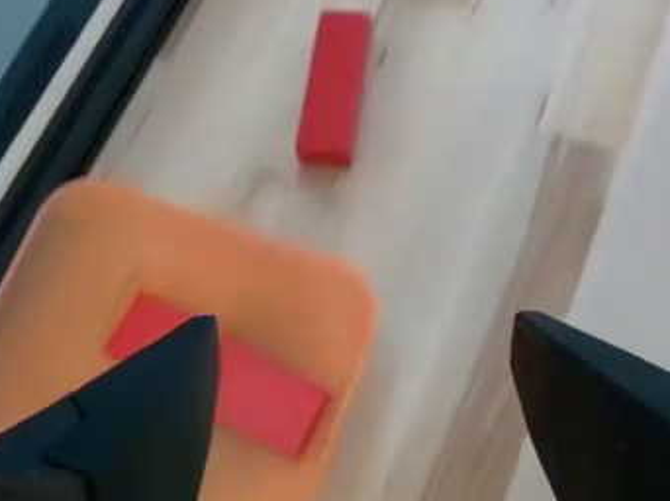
On the horizontal axis of the image, the gripper is positioned relative to the orange tray at (x=46, y=298) on the right.
From the red block at (x=241, y=388), the jaws are off to the right as seen in the photo.
Sliding the orange tray at (x=46, y=298) over to the red block at (x=241, y=388) would move it in the image in this vertical direction: down.
